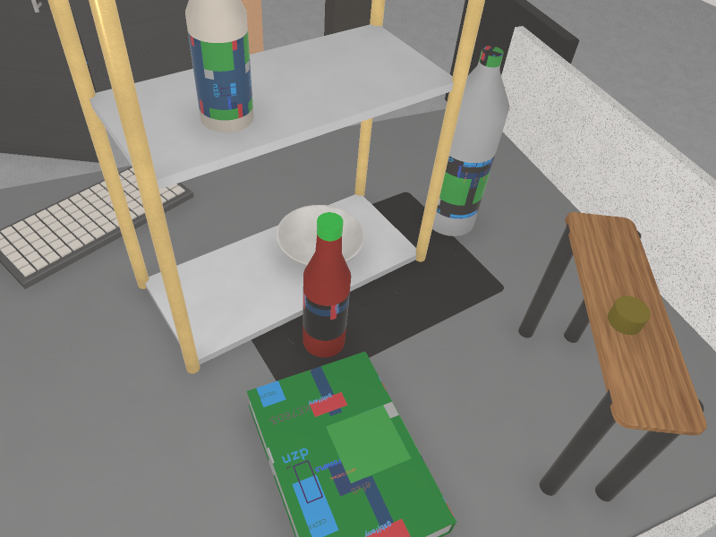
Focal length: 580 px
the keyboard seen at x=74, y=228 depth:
91.6 cm
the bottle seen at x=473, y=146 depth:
85.6 cm
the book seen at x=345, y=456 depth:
67.7 cm
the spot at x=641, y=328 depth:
59.6 cm
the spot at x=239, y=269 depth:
88.9 cm
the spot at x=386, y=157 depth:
113.1 cm
